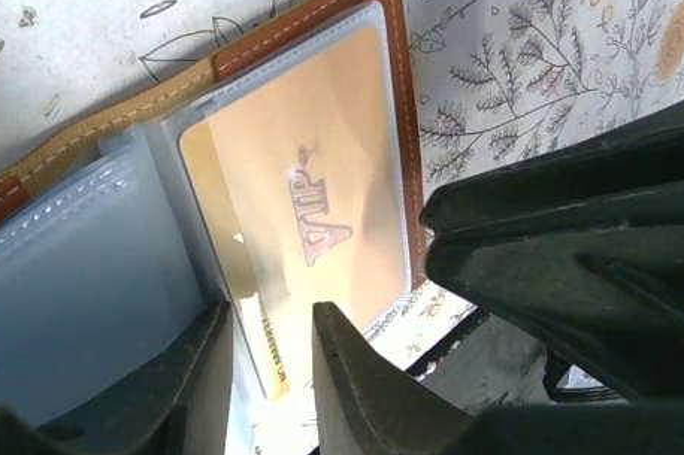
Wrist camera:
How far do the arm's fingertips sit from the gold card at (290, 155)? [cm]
Approximately 3.6 cm

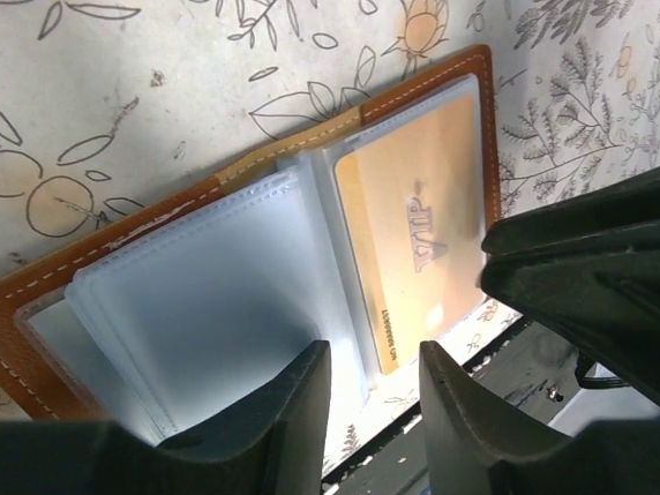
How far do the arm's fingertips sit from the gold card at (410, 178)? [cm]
Approximately 5.1 cm

